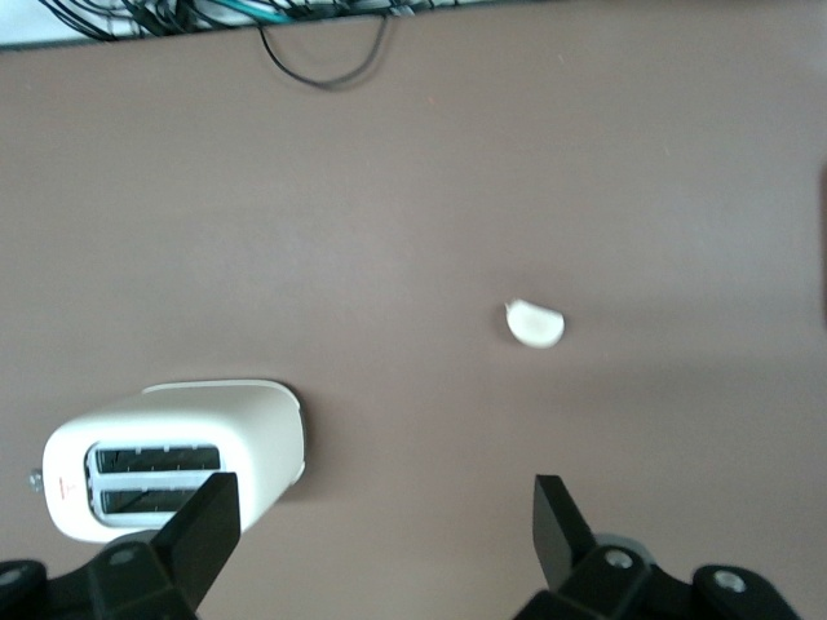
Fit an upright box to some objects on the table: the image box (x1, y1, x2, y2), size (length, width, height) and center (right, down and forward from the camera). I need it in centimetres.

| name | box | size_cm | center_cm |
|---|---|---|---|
| white plastic piece | [505, 298, 565, 349] | [6.8, 4.8, 2.3] | [14.0, 1.8, 58.6] |

